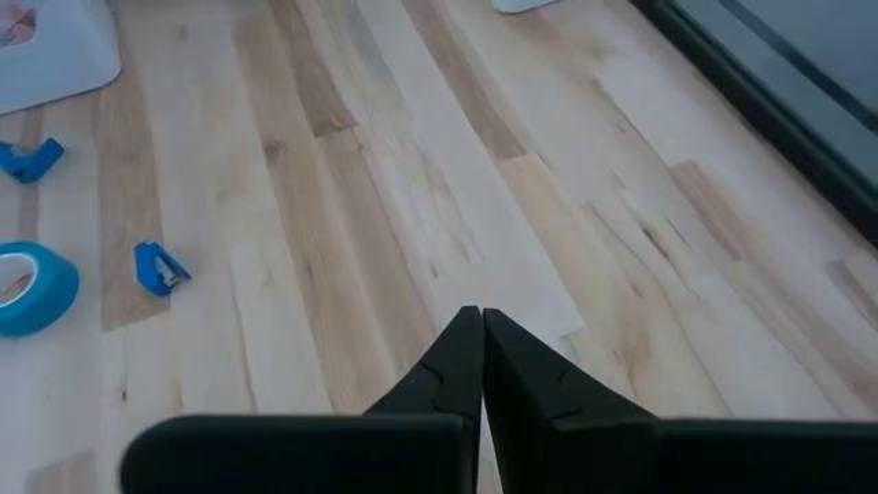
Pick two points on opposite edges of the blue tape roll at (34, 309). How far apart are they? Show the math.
Actual size ~ 5.7 cm
Opposite edges: (39, 246), (39, 330)
Apparent size = 330 - 246 = 84 px
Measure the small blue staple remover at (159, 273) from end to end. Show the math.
Actual size ~ 3.9 cm
Opposite edges: (134, 248), (174, 288)
Apparent size = sqrt((174 - 134)**2 + (288 - 248)**2) = 57 px
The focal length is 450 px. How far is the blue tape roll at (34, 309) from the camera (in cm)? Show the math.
Depth = focal length * actual size / apparent size = 450 * 5.7 / 84 = 30.5 cm
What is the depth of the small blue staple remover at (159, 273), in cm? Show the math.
Depth = focal length * actual size / apparent size = 450 * 3.9 / 57 = 30.8 cm
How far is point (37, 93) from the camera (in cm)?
39.5
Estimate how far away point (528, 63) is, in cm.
42.6
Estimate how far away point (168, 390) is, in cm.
28.4
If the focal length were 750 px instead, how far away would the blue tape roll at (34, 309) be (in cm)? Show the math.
Depth = focal length * actual size / apparent size = 750 * 5.7 / 84 = 50.9 cm
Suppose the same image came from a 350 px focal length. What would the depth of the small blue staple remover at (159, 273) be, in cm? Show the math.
Depth = focal length * actual size / apparent size = 350 * 3.9 / 57 = 23.9 cm
